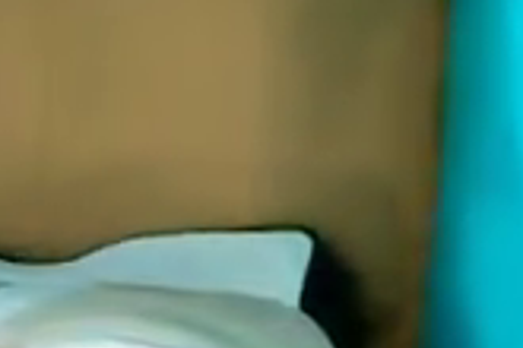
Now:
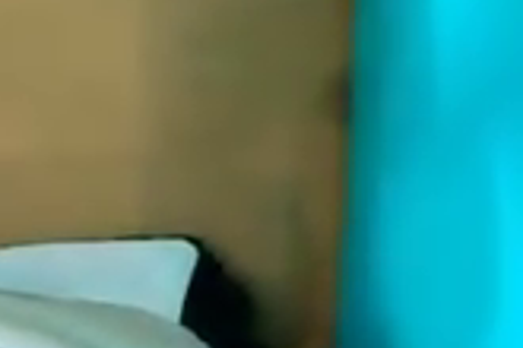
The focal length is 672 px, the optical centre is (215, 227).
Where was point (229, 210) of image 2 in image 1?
[337, 202]
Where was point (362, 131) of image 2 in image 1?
[451, 138]
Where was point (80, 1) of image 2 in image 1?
[205, 20]
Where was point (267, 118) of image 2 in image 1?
[370, 123]
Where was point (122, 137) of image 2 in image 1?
[244, 140]
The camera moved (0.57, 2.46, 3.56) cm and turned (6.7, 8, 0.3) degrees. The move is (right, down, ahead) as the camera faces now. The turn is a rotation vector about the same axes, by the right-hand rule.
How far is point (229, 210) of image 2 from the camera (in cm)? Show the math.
In image 1: (337, 202)
Lens distortion: small
Without the rotation = (337, 202) rotated by (-6.7, -8, -0.3) degrees = (242, 280)
Parallax in y = 280 - 210 = 70 px
Pixels from centre = 280 - 227 = 53 px
Depth = (focal length · move down - pixels from centre · move ahead) / parallax = (672 · 2.46 - 53 · 3.56) / 70 = (1653.12 - 188.68) / 70 = 1464.44 / 70 = 20.9 cm
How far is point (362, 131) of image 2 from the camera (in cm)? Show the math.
In image 1: (451, 138)
Lens distortion: too large to triangulate
Depth ≈ 19.8 cm
